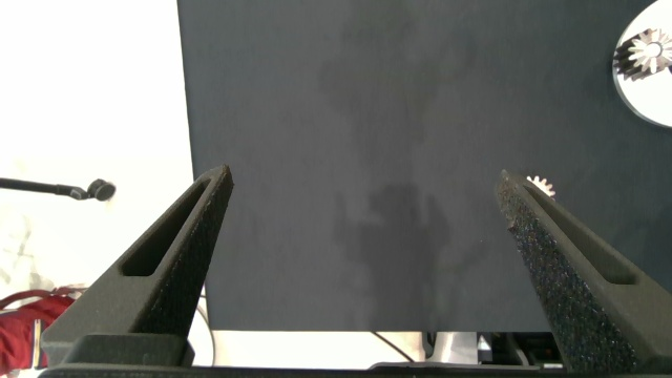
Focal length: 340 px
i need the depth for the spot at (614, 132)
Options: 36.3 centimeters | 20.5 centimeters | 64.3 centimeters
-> 36.3 centimeters
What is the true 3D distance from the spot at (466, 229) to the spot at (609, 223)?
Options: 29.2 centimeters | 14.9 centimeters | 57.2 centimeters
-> 14.9 centimeters
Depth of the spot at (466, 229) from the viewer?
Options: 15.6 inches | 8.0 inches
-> 15.6 inches
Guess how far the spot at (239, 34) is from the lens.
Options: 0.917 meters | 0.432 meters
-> 0.432 meters
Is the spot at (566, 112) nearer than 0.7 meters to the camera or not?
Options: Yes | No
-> Yes
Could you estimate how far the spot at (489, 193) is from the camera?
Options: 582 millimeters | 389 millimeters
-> 389 millimeters
